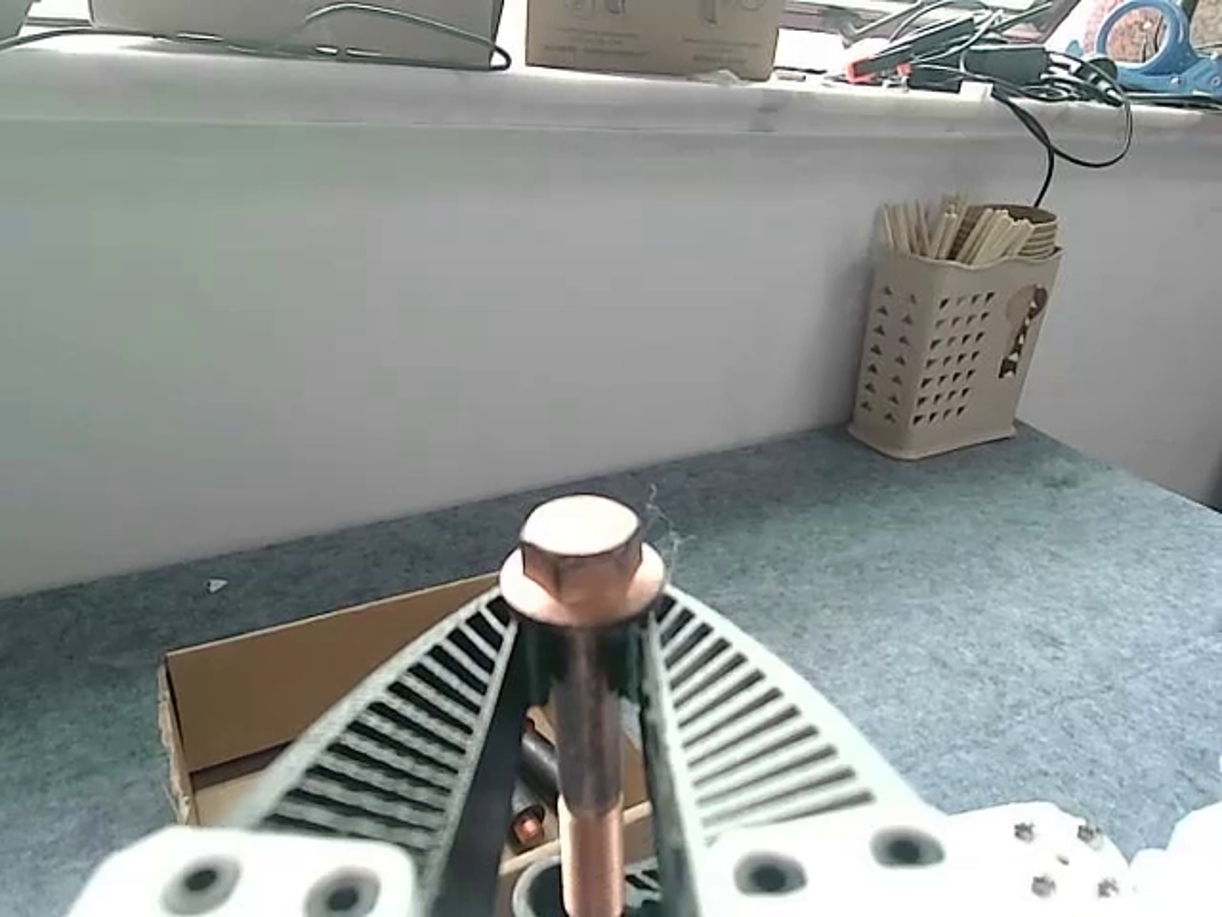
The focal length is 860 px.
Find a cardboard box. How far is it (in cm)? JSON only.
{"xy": [625, 37], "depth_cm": 53.8}
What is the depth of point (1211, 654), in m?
0.48
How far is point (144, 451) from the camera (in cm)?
46.4
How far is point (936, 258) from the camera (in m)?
0.66
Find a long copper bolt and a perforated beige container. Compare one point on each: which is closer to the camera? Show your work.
Long copper bolt: at (583, 572), depth ≈ 11.5 cm
Perforated beige container: at (951, 329), depth ≈ 65.1 cm
Depths: 11.5 < 65.1
Closer: long copper bolt
